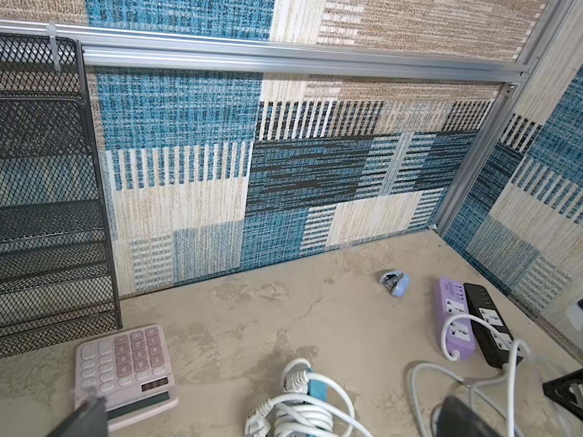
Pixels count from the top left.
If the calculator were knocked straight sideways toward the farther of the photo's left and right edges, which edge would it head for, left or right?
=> Right
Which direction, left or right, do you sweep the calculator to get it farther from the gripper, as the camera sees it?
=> Left
